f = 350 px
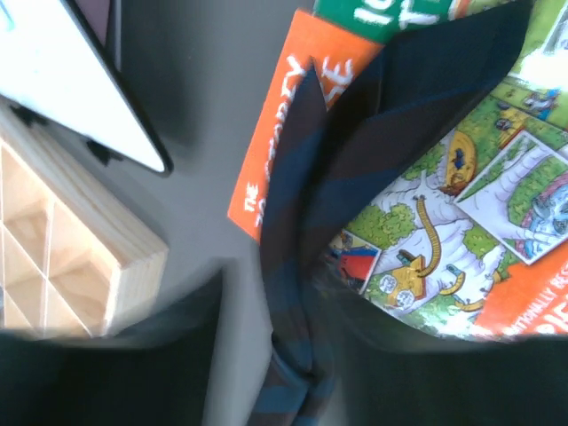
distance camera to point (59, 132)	382 millimeters
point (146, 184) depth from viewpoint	315 millimeters
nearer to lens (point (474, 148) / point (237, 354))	Point (474, 148)
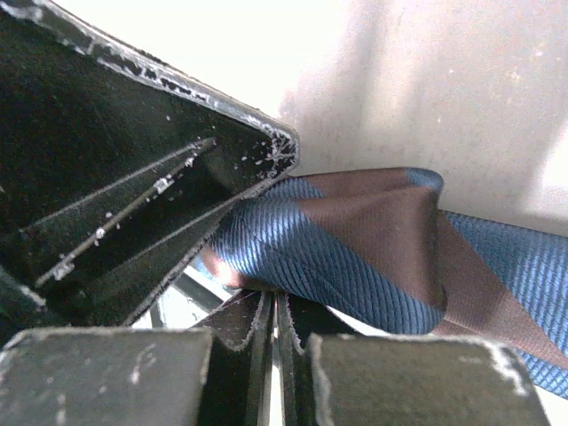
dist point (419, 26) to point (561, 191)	52 millimeters
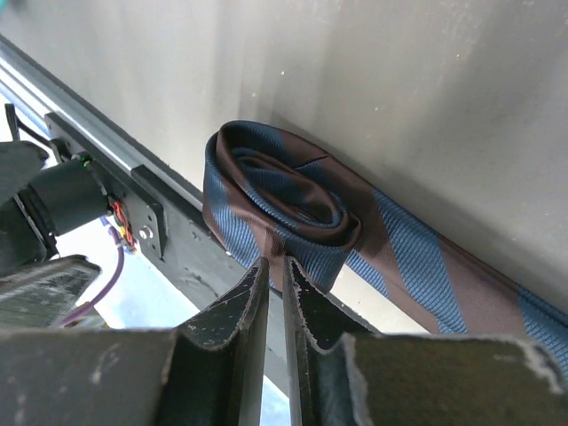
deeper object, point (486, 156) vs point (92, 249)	Point (92, 249)
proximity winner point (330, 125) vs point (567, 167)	Point (567, 167)
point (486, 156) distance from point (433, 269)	46 millimeters
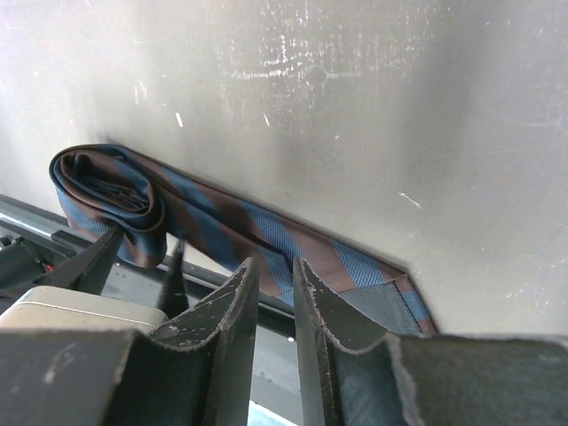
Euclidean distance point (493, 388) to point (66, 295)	170 millimeters
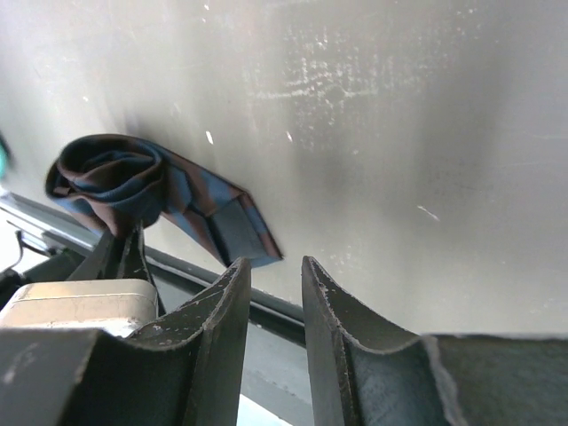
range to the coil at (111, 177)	222 millimeters
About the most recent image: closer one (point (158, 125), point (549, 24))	Point (549, 24)
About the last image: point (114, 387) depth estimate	34 millimeters
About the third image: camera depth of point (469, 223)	130 millimeters
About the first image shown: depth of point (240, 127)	239 millimeters
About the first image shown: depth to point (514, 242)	140 millimeters
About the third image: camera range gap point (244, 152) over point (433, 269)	24 millimeters
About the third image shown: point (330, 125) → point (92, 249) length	507 millimeters
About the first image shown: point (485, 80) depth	131 millimeters
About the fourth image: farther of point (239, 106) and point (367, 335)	Point (239, 106)
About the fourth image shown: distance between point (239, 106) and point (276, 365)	209 millimeters
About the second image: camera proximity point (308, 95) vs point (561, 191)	Point (561, 191)
